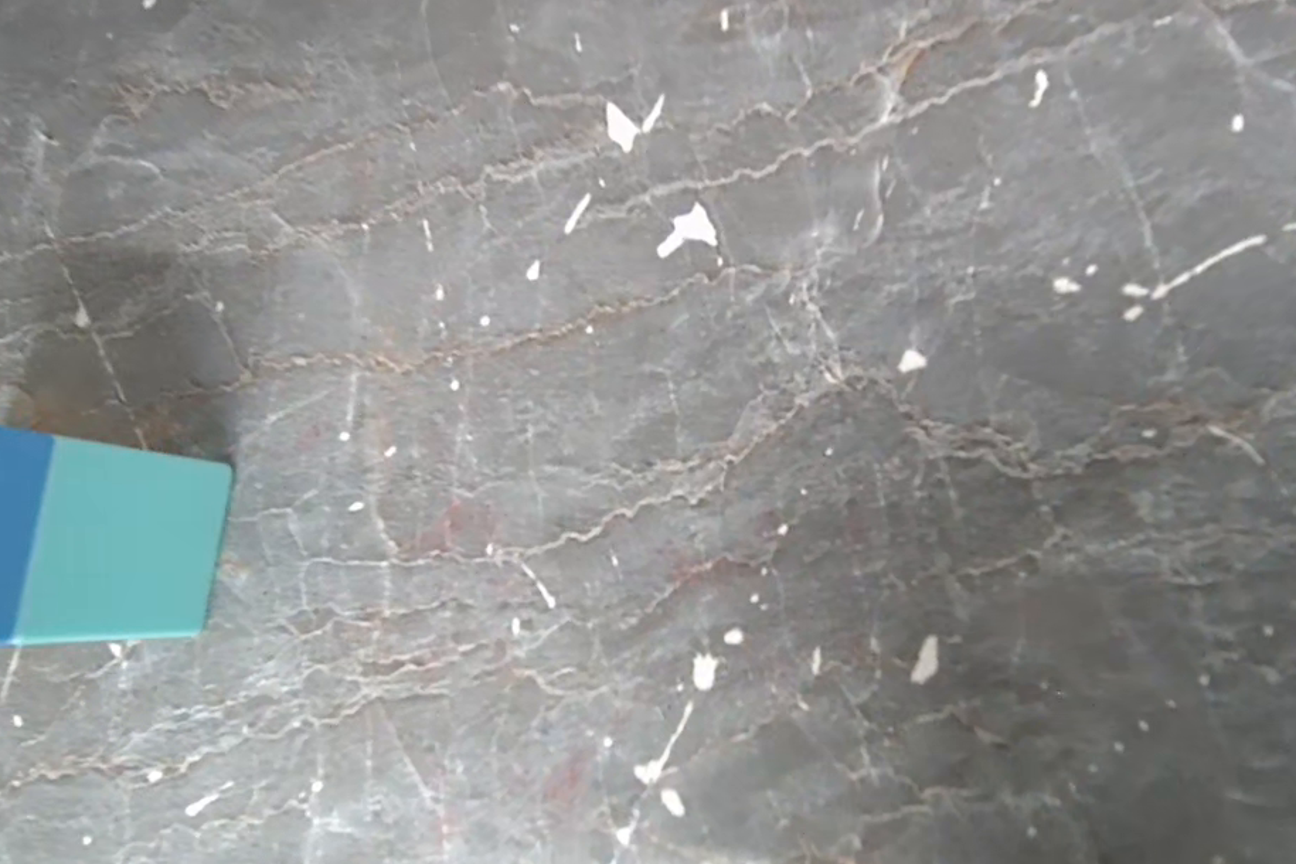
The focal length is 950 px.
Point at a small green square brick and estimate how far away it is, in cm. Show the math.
Pixel: (135, 510)
Opposite edges: (35, 539), (214, 569)
Span in the image = √((214 − 35)² + (569 − 539)²) = 181 px
Actual span ≈ 3.2 cm
Depth = focal length × actual span ÷ span in the image = 950 × 3.2 ÷ 181 = 16.8 cm
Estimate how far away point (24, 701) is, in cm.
19.3
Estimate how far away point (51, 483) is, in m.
0.15
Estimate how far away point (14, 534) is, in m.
0.15
